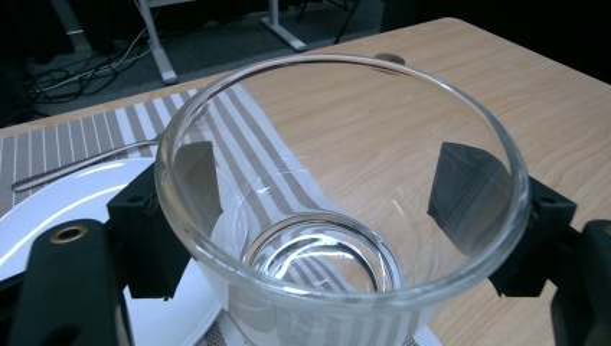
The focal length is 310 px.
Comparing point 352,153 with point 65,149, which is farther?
point 65,149

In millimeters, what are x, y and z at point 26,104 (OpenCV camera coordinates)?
(-1299, -320, 1445)

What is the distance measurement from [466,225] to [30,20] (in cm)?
237.4

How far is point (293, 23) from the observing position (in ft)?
6.937

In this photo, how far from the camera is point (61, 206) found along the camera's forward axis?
10.80 inches

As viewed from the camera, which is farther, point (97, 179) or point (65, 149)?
point (65, 149)

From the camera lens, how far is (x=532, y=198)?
2.94 inches

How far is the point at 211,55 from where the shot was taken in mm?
1840

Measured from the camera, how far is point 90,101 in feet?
5.022

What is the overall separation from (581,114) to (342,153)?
1.446 feet

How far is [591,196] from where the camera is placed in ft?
1.031

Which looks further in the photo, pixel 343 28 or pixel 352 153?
pixel 343 28

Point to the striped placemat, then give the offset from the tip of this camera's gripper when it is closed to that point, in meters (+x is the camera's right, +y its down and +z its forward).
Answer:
(87, 133), offset (-0.256, -0.041, 0.249)

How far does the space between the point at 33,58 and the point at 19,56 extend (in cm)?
11.8

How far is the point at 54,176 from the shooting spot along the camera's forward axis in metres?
0.305

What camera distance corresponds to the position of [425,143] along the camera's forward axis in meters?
0.115

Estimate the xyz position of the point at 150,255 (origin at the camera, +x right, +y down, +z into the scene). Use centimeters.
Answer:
(-3.8, 2.0, 7.7)

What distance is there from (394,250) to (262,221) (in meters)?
0.064
